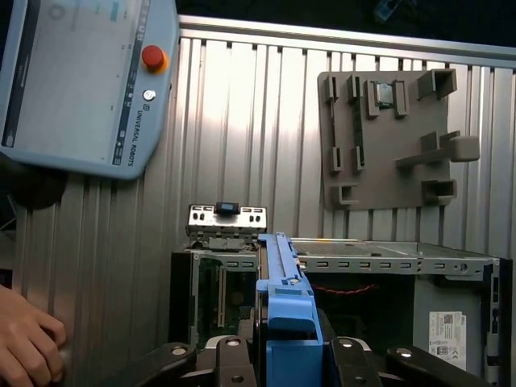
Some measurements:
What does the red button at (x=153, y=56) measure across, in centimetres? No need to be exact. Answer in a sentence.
Width-wise, the red button at (x=153, y=56) comes in at 3cm.
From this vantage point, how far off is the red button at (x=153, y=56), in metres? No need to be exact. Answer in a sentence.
Seen from the camera, the red button at (x=153, y=56) lies at a depth of 0.43m.
